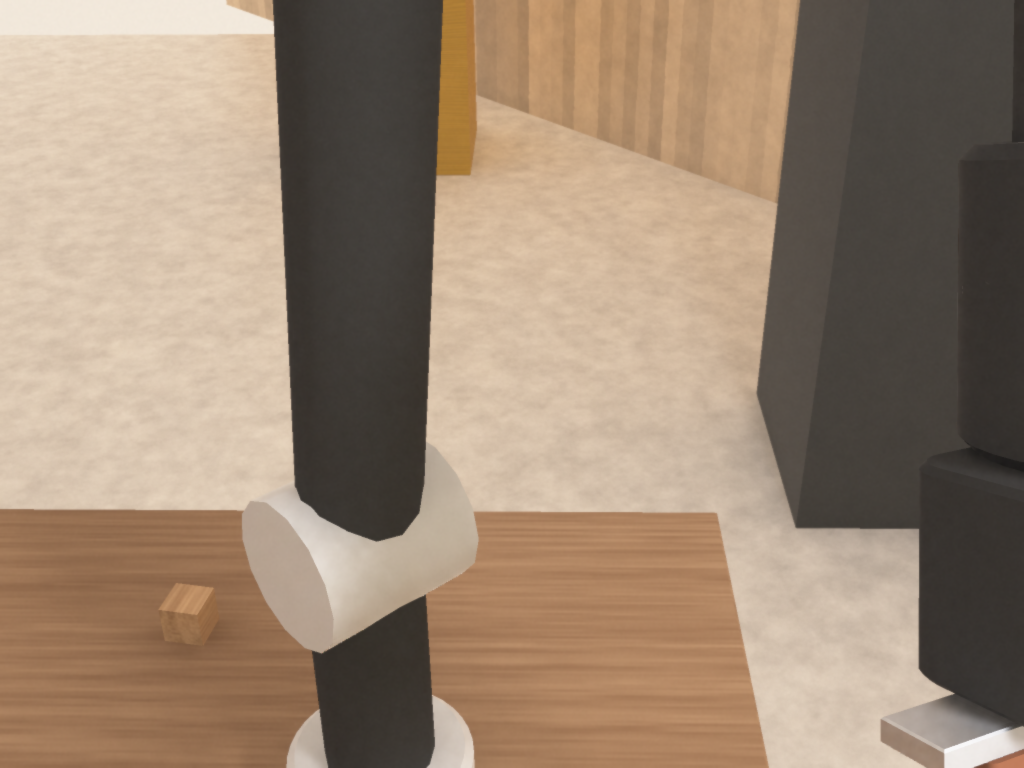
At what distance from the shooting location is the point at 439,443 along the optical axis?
2297mm

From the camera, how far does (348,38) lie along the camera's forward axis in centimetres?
34.9

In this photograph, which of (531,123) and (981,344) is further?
(531,123)

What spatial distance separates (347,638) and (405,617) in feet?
0.088

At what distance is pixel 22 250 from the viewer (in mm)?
3071

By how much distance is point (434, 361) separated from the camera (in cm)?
256.6

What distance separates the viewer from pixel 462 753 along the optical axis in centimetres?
56.4

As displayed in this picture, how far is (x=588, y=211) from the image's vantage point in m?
3.251

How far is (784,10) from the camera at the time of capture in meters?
3.049

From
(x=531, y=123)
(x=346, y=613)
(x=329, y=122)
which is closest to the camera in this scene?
(x=329, y=122)

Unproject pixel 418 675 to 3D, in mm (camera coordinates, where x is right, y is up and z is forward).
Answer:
(-41, -127, 525)

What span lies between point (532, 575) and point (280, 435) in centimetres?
166.5

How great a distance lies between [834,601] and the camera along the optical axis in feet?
6.245

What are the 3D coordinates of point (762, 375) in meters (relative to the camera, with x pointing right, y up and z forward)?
(0.492, 0.017, 2.368)

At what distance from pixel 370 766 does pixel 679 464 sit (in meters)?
1.734

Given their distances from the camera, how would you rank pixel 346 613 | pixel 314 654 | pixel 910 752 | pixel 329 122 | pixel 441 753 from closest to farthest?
pixel 910 752, pixel 329 122, pixel 346 613, pixel 314 654, pixel 441 753

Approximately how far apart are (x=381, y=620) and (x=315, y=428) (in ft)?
0.325

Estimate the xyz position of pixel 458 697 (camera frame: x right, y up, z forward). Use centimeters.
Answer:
(-2.8, -16.7, 64.1)

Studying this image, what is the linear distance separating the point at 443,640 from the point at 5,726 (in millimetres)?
233

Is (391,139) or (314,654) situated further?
(314,654)

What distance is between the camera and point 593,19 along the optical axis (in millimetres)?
3574

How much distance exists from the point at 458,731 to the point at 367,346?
0.792 feet

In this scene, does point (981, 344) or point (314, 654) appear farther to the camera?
point (314, 654)
